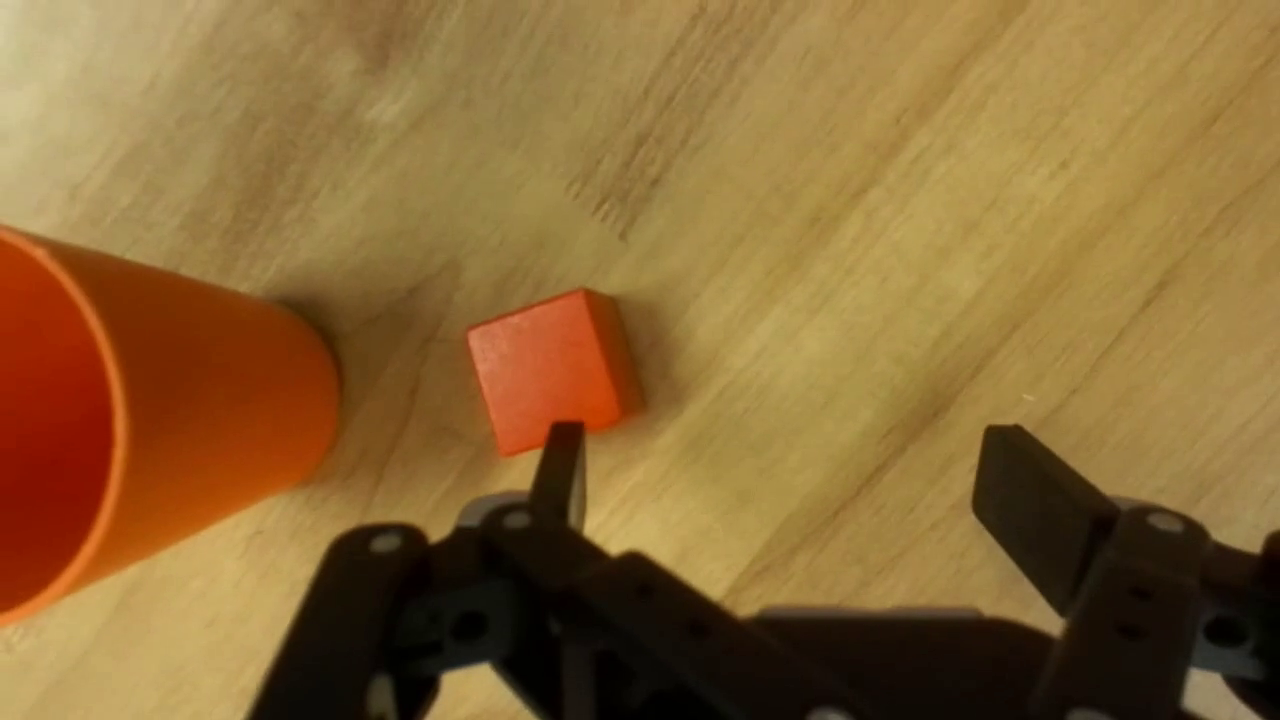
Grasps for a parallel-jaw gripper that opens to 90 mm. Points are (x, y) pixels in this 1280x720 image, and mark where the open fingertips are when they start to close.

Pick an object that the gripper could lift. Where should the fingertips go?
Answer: [[477, 401], [669, 340]]

